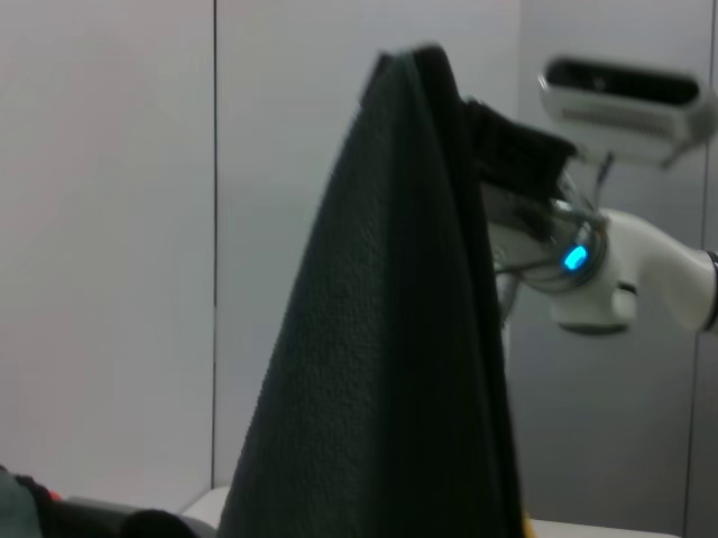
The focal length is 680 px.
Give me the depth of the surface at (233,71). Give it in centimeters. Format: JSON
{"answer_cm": 90.1}

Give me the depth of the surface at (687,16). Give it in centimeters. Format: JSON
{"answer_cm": 137.6}

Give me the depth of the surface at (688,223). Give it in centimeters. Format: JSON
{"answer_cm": 140.4}

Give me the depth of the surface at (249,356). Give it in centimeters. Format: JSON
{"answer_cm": 91.4}

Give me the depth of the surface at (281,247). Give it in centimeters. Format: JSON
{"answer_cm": 91.0}

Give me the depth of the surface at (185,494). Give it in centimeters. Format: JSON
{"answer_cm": 85.4}

